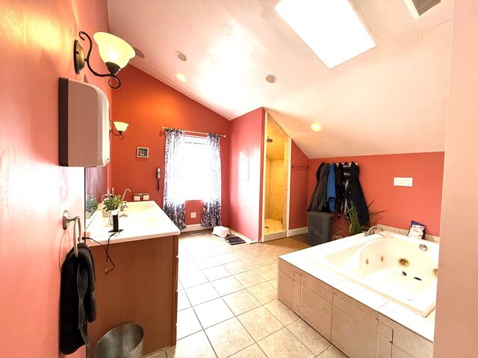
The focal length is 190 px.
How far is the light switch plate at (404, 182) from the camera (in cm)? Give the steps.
Opposite edges: (393, 182), (413, 182)
Real size ≈ 27.8 cm
Apparent size = 413 − 393 = 20 px
Depth = focal length × real size ÷ apparent size = 190 × 27.8 ÷ 20 = 264.1 cm
